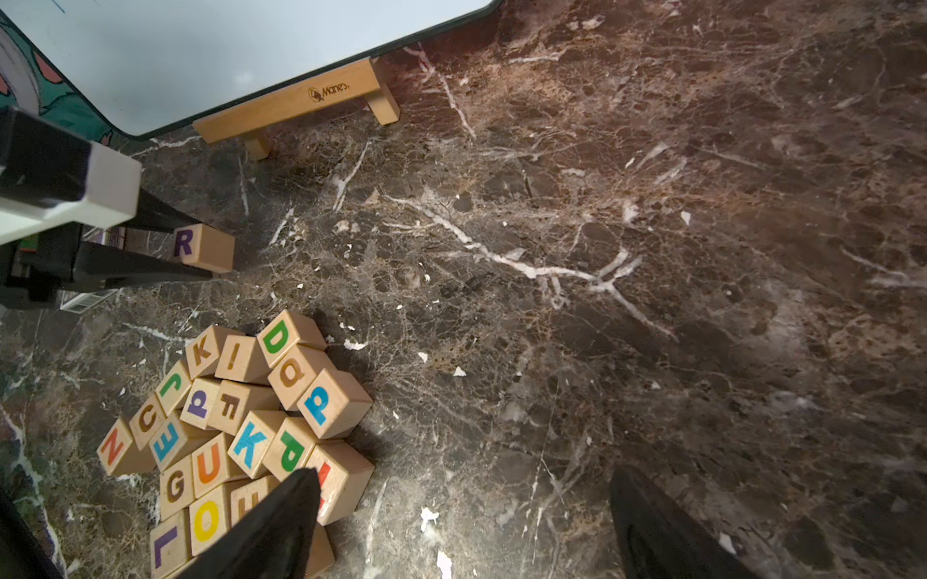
the wooden easel at 291,103 left/right from fingers = Left by 14.3 cm
end effector approach distance the wooden easel at 291,103 = 24.8 cm
Wrist camera up/down from the gripper's centerline toward the wooden easel at 291,103 = Up
